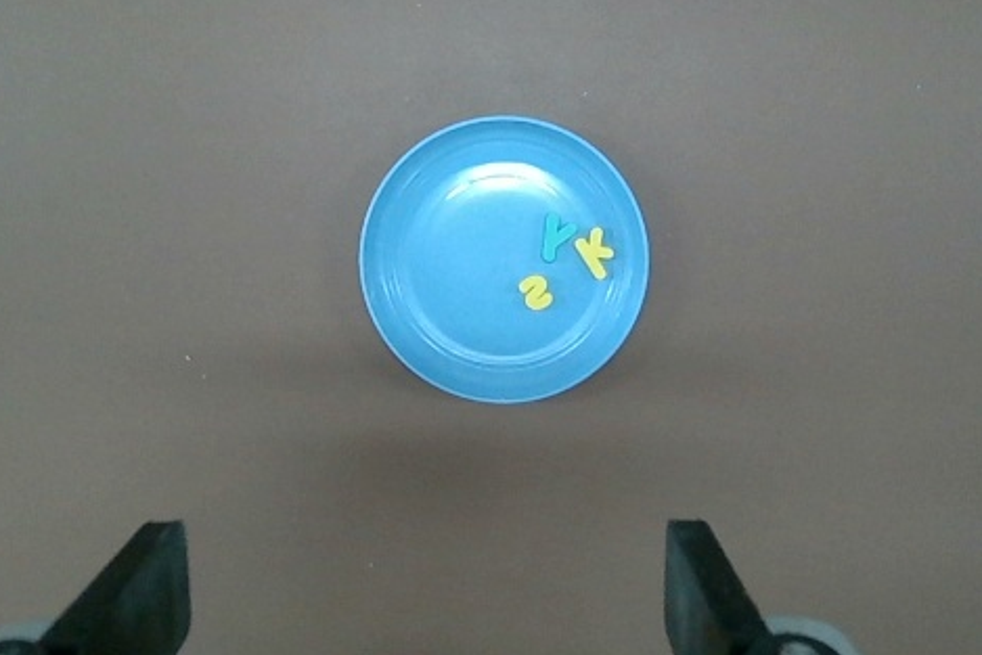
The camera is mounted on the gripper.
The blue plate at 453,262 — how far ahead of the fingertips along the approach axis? 0.411 meters.
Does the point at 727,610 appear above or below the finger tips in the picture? Below.
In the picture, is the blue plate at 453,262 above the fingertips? Yes.
